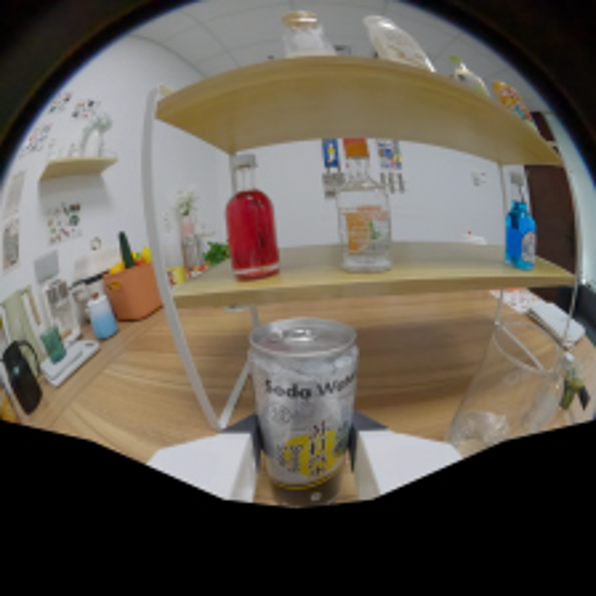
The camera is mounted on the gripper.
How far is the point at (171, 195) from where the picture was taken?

Roughly 1185 mm

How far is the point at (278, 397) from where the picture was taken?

Roughly 89 mm

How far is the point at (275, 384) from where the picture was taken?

Roughly 88 mm

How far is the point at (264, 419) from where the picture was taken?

Roughly 96 mm

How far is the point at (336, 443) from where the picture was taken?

Roughly 95 mm

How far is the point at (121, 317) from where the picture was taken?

Roughly 551 mm

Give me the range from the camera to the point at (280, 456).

Roughly 95 mm

